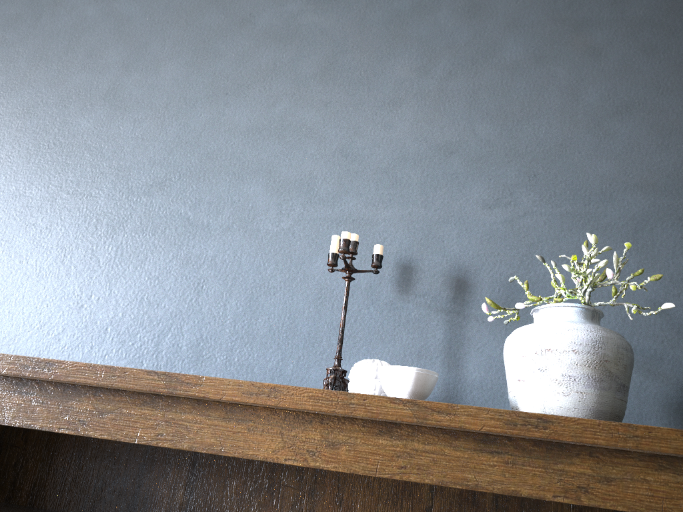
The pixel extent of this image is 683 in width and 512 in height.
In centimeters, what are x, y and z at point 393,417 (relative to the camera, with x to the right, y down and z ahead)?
(9, 26, 100)

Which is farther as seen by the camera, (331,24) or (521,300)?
(331,24)

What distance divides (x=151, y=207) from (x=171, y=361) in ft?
1.56

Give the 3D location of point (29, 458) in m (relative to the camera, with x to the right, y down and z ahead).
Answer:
(-0.81, 0.50, 1.53)

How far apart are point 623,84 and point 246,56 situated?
113 cm

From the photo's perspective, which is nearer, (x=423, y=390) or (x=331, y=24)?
(x=423, y=390)

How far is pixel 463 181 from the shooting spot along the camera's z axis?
64.3 inches

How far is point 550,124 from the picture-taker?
1646 mm

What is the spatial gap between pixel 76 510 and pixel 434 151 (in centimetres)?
133

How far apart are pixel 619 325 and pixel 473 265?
0.38 meters

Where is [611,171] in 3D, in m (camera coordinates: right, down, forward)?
(0.72, -0.25, 1.57)

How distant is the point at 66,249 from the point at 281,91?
81cm

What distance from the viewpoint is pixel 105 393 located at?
1148 mm

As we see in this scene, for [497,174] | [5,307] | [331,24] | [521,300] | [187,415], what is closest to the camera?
[187,415]

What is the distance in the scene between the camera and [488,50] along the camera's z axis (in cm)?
176

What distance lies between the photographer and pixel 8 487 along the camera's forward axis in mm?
1513

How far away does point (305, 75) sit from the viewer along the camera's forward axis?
1838 mm

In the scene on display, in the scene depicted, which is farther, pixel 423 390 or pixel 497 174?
pixel 497 174

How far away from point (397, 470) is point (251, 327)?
27.5 inches

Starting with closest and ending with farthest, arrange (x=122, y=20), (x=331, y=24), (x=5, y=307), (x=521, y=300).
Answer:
(x=521, y=300), (x=5, y=307), (x=331, y=24), (x=122, y=20)

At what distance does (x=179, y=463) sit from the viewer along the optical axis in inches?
57.5

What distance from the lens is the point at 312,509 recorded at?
4.51ft

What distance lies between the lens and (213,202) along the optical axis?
5.71 feet
